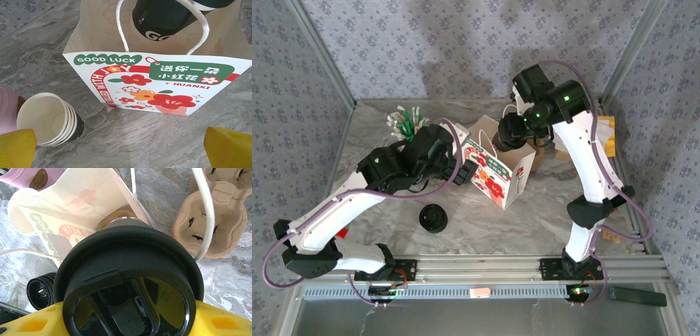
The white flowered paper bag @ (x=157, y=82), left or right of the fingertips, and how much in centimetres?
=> Roughly 5.8 cm to the right.
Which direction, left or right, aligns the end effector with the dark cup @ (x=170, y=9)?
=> The dark cup @ (x=170, y=9)? right.
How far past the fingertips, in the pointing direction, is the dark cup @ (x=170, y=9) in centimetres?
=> Around 10.7 cm forward.
